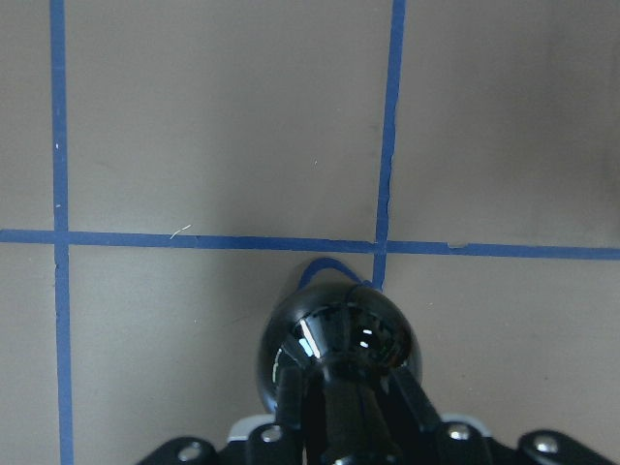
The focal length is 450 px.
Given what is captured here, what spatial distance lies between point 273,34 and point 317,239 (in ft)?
0.51

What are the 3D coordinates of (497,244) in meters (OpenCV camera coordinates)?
(0.148, 0.010, 0.362)

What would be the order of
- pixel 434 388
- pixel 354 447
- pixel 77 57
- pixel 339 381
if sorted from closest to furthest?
pixel 354 447 < pixel 339 381 < pixel 77 57 < pixel 434 388

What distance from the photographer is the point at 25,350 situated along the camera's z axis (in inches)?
13.45

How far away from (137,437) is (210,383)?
0.07 meters

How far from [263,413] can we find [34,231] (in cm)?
22.5

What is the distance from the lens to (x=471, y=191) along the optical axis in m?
0.35

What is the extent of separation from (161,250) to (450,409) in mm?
271

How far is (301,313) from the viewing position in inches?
7.47

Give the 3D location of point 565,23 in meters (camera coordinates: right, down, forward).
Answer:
(0.193, -0.160, 0.343)

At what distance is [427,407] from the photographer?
5.07 inches

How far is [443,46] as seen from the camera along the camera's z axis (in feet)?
1.11

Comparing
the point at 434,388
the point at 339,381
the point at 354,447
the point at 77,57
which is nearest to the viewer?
the point at 354,447

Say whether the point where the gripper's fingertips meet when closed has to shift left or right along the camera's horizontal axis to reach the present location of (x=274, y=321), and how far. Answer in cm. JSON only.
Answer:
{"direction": "left", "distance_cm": 2.9}

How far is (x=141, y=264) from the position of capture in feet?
1.12

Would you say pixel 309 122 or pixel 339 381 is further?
pixel 309 122

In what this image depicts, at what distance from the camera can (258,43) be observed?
326mm

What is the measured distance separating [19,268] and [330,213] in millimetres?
237

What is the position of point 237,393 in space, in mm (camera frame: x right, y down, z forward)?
(-62, 131, 361)

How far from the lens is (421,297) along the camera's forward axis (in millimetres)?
363

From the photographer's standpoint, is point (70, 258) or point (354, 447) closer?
point (354, 447)

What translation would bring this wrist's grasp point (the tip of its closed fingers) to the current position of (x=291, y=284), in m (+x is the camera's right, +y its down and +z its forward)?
(-0.030, -0.017, 0.192)

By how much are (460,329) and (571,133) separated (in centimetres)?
18.0

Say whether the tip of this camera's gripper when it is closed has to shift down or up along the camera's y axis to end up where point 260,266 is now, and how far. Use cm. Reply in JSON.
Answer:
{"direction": "up", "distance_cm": 3.1}

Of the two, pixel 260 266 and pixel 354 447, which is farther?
pixel 260 266

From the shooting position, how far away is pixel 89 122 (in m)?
0.32

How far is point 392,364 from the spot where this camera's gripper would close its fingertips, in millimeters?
27
